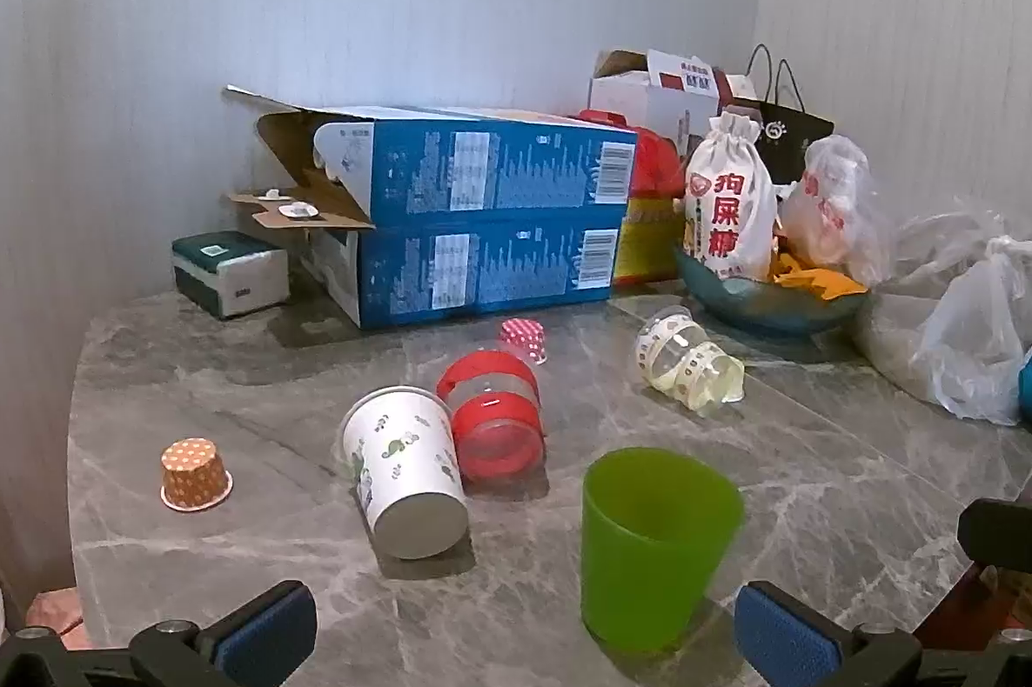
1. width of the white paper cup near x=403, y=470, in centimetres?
5.6 centimetres
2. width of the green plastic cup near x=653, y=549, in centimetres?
6.3 centimetres
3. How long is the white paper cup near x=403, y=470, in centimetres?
9.8 centimetres
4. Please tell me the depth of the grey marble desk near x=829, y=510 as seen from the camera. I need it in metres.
0.419 metres
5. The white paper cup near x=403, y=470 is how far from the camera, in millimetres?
327 millimetres
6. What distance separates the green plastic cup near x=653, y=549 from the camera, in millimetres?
258 millimetres
